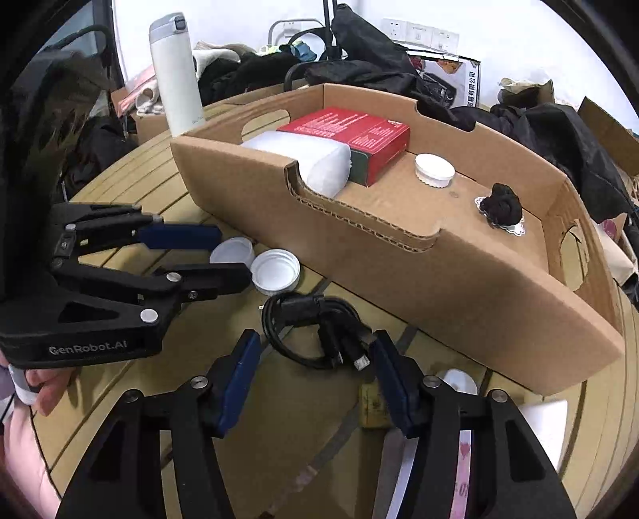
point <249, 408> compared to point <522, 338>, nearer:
point <522, 338>
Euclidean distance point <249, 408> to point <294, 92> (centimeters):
29
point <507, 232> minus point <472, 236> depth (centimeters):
10
